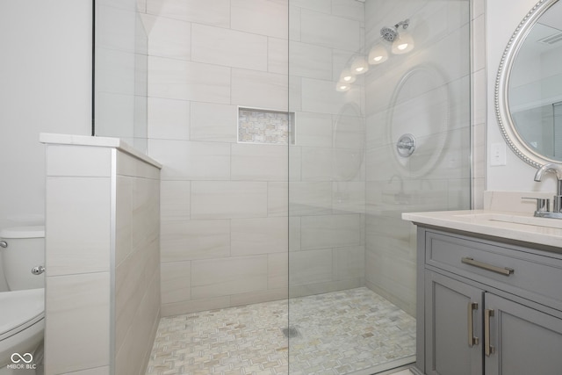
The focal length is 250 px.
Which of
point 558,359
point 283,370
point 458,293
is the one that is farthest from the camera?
point 283,370

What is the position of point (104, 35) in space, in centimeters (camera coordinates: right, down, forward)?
(-109, -94, 157)

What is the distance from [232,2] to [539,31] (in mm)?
2062

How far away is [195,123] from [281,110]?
2.46ft

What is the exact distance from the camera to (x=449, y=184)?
160 centimetres

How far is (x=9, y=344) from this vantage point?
0.95 m

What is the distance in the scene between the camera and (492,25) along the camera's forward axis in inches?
59.4

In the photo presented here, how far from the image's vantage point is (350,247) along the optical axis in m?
1.41

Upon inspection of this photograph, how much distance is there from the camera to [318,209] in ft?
4.59

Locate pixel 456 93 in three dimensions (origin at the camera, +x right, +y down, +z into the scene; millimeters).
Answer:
(1109, -595, 1610)

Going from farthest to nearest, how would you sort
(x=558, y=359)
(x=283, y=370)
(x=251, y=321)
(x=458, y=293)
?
1. (x=251, y=321)
2. (x=283, y=370)
3. (x=458, y=293)
4. (x=558, y=359)

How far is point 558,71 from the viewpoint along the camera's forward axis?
47.8 inches

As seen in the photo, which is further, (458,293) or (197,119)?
(197,119)

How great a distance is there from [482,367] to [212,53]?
8.29ft

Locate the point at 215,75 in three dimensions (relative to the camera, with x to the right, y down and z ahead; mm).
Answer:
(-542, -931, 2107)

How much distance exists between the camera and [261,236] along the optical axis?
2.23 metres

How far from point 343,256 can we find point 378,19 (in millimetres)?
1362

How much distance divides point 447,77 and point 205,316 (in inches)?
94.9

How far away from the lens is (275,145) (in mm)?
2266

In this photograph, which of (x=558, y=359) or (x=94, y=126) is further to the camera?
(x=94, y=126)

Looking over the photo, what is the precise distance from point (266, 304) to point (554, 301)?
1847mm

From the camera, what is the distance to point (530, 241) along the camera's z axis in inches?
31.9
